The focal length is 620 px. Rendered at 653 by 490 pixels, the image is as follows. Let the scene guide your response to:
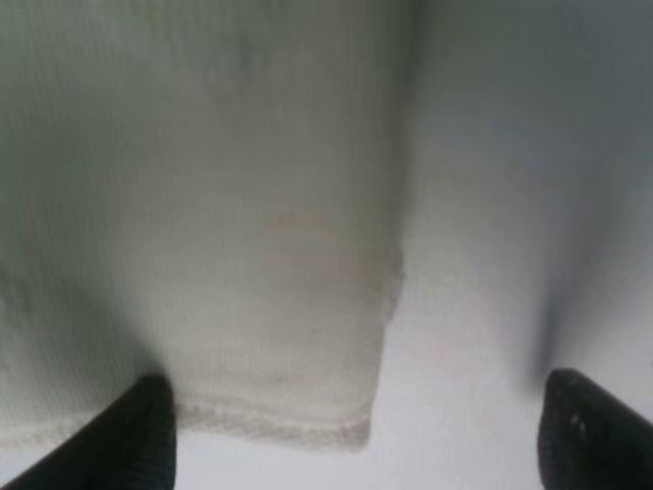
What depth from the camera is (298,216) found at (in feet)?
0.33

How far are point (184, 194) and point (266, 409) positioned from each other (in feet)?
0.15

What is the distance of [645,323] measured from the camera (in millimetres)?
111

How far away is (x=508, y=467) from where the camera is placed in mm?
125

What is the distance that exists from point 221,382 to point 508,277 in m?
0.06

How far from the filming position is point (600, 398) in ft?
0.31

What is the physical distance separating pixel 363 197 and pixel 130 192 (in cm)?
3.8

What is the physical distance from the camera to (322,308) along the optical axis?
110 mm

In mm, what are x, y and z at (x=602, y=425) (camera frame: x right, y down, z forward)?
(39, 26, 89)

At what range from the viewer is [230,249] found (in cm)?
10.5

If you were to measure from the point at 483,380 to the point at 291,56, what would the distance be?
0.07 meters

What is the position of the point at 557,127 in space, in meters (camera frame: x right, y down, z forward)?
(0.035, -0.017, 0.094)

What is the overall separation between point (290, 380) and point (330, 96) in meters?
0.05

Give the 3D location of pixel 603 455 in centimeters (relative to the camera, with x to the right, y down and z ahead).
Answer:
(3.9, 3.0, 8.9)

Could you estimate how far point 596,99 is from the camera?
0.303 feet

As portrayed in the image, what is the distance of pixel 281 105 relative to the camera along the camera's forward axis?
3.67 inches

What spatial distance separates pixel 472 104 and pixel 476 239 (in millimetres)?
22

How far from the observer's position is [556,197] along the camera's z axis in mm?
99
